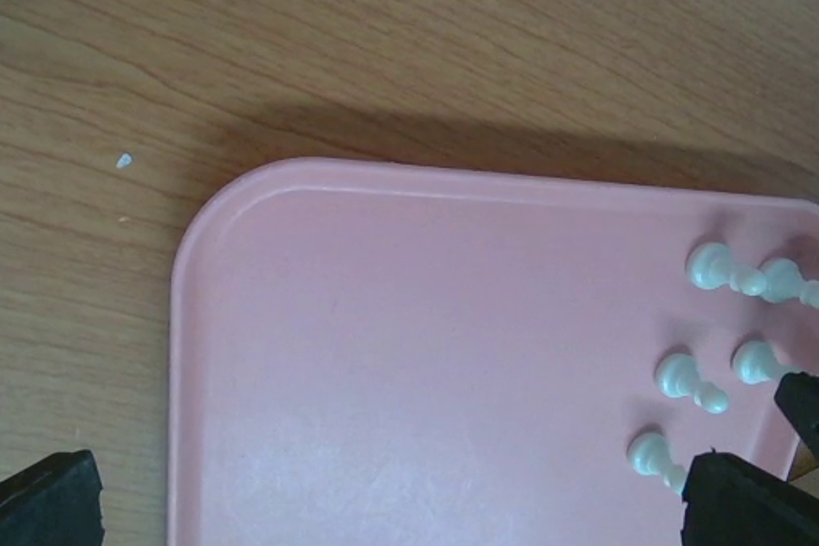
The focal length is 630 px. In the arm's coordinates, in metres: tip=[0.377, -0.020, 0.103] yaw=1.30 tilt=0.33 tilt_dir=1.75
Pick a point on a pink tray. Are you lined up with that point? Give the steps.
Pink tray: at (417, 351)
Where the gripper would land: (300, 301)
Offset right in the image ≈ 0.034 m
Offset up in the image ≈ -0.019 m
Image right, in the arm's axes = (cos(yaw), sin(yaw)) = (cos(1.30), sin(1.30)) = (0.267, 0.964)
Image up, in the arm's axes = (-sin(yaw), cos(yaw)) = (-0.964, 0.267)
Move = offset right × image right + offset up × image up = 0.034 × (0.267, 0.964) + (-0.019) × (-0.964, 0.267) = (0.027, 0.028) m
Goal = tip + move = (0.377, -0.020) + (0.027, 0.028) = (0.404, 0.008) m
Distance to move = √(0.027² + 0.028²) = 0.039 m
Lined up (within 0.02 m)? 0.039 ≥ 0.02, so no
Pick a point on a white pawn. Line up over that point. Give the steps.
White pawn: at (711, 265)
Where the gripper would land: (300, 301)
Offset right in the image ≈ 0.133 m
Offset up in the image ≈ 0.001 m
Image right, in the arm's axes = (cos(yaw), sin(yaw)) = (cos(1.30), sin(1.30)) = (0.267, 0.964)
Image up, in the arm's axes = (-sin(yaw), cos(yaw)) = (-0.964, 0.267)
Move = offset right × image right + offset up × image up = 0.133 × (0.267, 0.964) + 0.001 × (-0.964, 0.267) = (0.035, 0.128) m
Goal = tip + move = (0.377, -0.020) + (0.035, 0.128) = (0.412, 0.108) m
Distance to move = √(0.035² + 0.128²) = 0.133 m
Lined up to begin with (within 0.02 m)? 0.133 ≥ 0.02, so no
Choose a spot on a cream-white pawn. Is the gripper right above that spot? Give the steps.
Cream-white pawn: at (679, 378)
Where the gripper would land: (300, 301)
Offset right in the image ≈ 0.127 m
Offset up in the image ≈ -0.039 m
Image right, in the arm's axes = (cos(yaw), sin(yaw)) = (cos(1.30), sin(1.30)) = (0.267, 0.964)
Image up, in the arm's axes = (-sin(yaw), cos(yaw)) = (-0.964, 0.267)
Move = offset right × image right + offset up × image up = 0.127 × (0.267, 0.964) + (-0.039) × (-0.964, 0.267) = (0.072, 0.112) m
Goal = tip + move = (0.377, -0.020) + (0.072, 0.112) = (0.449, 0.092) m
Distance to move = √(0.072² + 0.112²) = 0.133 m
Lined up (within 0.02 m)? 0.133 ≥ 0.02, so no
